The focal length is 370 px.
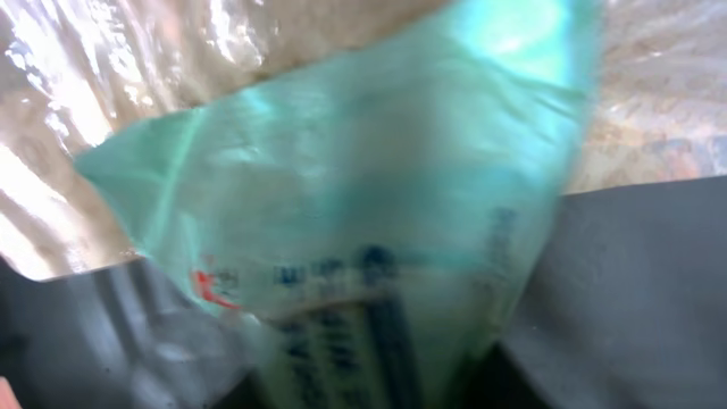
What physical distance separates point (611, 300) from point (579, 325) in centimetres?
1.0

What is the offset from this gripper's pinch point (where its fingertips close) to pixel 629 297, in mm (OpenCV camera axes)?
(70, -10, 0)

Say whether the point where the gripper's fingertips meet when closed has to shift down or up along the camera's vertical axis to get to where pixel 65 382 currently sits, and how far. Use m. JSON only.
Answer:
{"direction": "down", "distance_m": 0.018}

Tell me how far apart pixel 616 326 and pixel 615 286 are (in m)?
0.012

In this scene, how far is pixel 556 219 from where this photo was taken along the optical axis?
3.58 inches

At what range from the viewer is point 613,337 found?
0.324ft

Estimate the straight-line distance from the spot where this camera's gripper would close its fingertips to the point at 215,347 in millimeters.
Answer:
45

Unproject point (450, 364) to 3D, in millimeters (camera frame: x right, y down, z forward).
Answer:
(15, 29, 67)

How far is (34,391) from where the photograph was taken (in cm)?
10.2

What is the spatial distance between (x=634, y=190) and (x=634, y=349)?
45mm

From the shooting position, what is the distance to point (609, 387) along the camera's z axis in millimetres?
103

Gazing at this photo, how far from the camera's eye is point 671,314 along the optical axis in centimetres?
9.6

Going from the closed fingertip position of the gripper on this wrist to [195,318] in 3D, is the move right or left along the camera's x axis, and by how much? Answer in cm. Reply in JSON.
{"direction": "left", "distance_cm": 4.7}

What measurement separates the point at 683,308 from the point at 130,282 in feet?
0.488

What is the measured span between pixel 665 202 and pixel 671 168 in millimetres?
10

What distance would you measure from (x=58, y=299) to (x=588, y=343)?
0.146 m

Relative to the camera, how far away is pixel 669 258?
0.303ft

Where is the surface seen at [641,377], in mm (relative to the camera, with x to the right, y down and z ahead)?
(77, 48, 101)

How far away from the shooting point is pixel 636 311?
0.097 m

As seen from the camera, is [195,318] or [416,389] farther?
[195,318]

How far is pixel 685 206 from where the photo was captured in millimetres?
88

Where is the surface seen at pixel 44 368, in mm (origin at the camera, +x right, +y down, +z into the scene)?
(-91, 46, 104)

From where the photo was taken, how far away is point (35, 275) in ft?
0.312

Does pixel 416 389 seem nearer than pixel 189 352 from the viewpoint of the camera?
Yes
